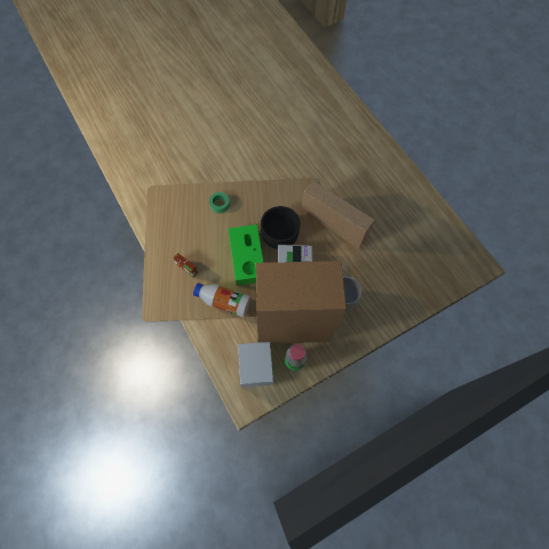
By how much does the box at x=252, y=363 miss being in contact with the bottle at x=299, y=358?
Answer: 0.03 meters
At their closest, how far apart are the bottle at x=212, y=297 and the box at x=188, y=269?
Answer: 0.03 meters
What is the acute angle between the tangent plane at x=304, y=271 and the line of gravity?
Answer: 90 degrees
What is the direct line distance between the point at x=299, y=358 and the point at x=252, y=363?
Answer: 0.10 meters
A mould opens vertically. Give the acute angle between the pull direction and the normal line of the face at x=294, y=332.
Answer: 90 degrees
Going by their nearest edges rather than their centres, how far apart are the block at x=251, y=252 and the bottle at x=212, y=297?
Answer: 0.02 meters
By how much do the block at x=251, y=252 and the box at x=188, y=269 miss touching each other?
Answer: 0.08 meters
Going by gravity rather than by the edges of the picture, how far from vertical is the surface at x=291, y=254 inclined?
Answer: 90 degrees
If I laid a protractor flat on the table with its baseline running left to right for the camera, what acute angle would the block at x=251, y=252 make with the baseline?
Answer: 81 degrees
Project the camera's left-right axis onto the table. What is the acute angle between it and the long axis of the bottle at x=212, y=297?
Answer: 19 degrees
